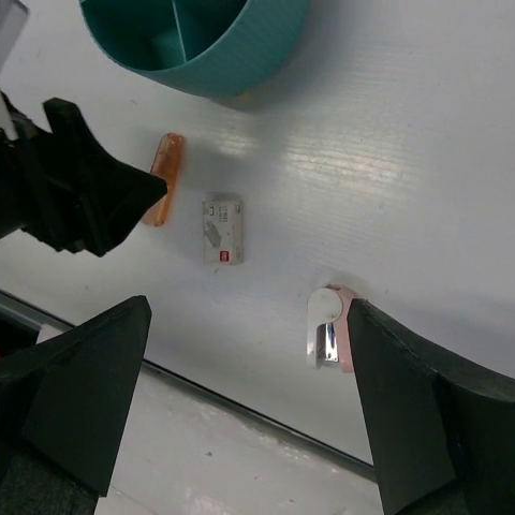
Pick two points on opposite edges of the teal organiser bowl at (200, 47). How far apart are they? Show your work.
Real span: about 13.2 cm
Edges: (102, 48), (292, 48)
Span in the image = 292 - 102 = 190 px
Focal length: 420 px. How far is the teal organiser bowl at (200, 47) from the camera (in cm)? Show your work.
Depth = focal length * real span / span in the image = 420 * 13.2 / 190 = 29.2 cm
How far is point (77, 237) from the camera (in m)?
0.270
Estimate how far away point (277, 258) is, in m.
0.345
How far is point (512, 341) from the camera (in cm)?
27.9
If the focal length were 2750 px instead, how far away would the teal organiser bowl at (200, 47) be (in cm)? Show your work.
Depth = focal length * real span / span in the image = 2750 * 13.2 / 190 = 191.1 cm
